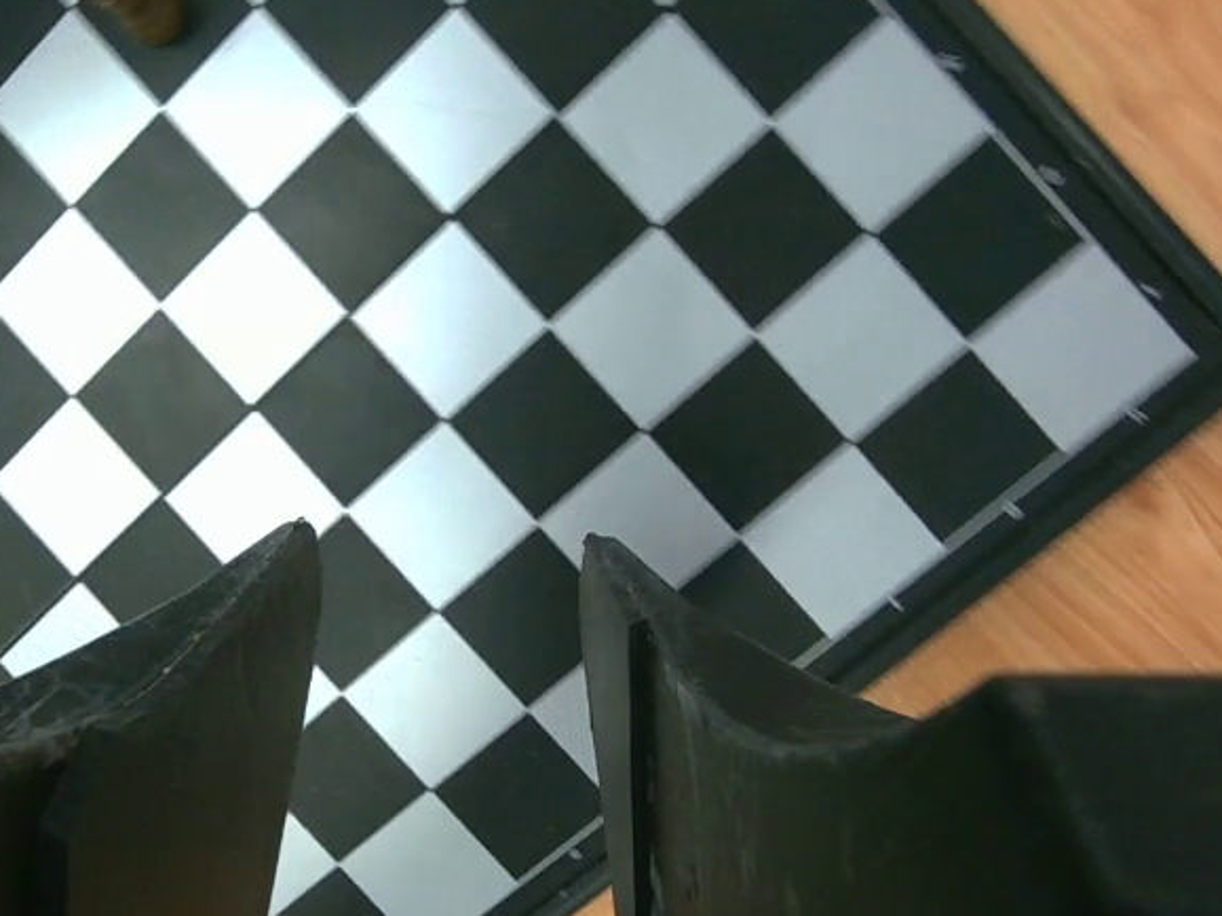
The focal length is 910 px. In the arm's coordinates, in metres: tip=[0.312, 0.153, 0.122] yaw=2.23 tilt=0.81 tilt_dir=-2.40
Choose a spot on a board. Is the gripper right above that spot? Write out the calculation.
Board: at (562, 239)
Where the gripper would land: (492, 487)
Gap right in the image ≈ 0.017 m
Gap up in the image ≈ 0.061 m
Image right, in the arm's axes = (cos(yaw), sin(yaw)) = (cos(2.23), sin(2.23)) = (-0.612, 0.790)
Image up, in the arm's axes = (-sin(yaw), cos(yaw)) = (-0.790, -0.612)
Move = gap right * image right + gap up * image up = 0.017 * (-0.612, 0.790) + 0.061 * (-0.790, -0.612) = (-0.059, -0.024) m
Target = tip + move = (0.312, 0.153) + (-0.059, -0.024) = (0.253, 0.129) m
Distance to move = sqrt((-0.059)^2 + (-0.024)^2) = 0.064 m
Lined up (within 0.02 m)? 0.064 >= 0.02, so no
